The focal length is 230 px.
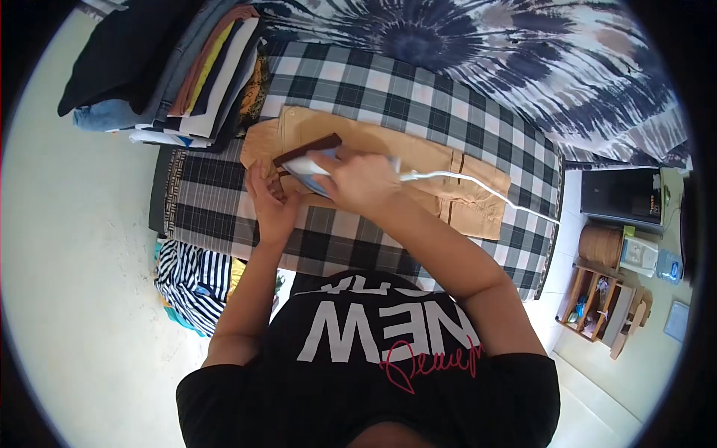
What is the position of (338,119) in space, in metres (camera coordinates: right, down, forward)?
(-0.020, -0.215, 0.415)

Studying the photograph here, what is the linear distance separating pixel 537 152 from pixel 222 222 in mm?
844

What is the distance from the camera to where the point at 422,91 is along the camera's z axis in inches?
16.82

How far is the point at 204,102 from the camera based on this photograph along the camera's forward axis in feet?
0.79

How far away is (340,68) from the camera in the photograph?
40.7 centimetres

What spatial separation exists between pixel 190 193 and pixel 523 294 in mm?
925

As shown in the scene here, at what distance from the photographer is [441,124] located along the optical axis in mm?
440

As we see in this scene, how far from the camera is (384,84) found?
1.377 ft

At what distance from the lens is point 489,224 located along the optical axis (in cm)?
46.8

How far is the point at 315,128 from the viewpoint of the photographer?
1.343 feet

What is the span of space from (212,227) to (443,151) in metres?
0.51

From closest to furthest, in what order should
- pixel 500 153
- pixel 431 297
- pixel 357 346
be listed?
pixel 357 346, pixel 431 297, pixel 500 153

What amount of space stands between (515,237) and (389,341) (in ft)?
1.59

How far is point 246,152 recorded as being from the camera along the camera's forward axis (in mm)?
400

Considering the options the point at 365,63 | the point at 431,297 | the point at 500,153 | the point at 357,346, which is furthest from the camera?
the point at 500,153

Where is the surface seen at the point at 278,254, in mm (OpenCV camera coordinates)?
(-115, 41, 361)

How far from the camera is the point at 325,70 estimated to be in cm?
40.5

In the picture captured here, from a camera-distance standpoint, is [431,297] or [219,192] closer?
[431,297]

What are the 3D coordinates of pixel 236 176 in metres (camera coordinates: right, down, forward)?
(-0.227, -0.108, 0.417)

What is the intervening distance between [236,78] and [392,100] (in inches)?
12.32

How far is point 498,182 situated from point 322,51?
1.653ft

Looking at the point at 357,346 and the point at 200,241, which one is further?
the point at 200,241
